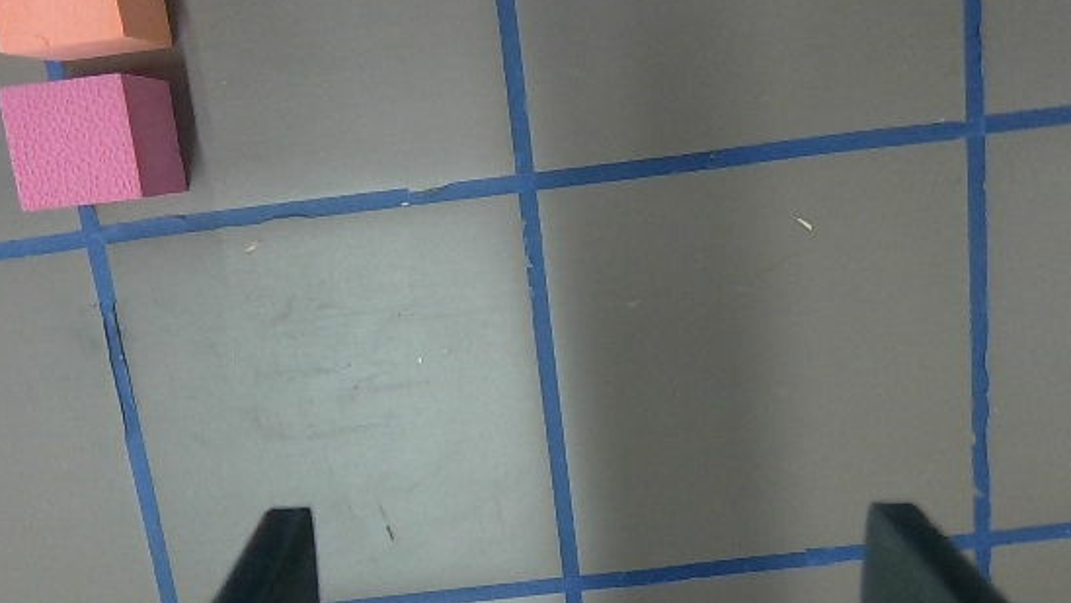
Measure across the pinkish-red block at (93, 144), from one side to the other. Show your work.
Actual size ≈ 5.8 cm
Edges: (84, 78), (101, 201)
Size in the image = √((101 − 84)² + (201 − 78)²) = 124 px
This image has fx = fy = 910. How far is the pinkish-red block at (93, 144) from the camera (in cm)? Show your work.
Distance from the camera = focal length × actual size / size in the image = 910 × 5.8 / 124 = 42.6 cm
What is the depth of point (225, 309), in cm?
50.6
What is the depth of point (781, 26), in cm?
47.3
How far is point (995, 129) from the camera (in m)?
0.48
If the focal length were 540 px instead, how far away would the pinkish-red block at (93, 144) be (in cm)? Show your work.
Distance from the camera = focal length × actual size / size in the image = 540 × 5.8 / 124 = 25.3 cm
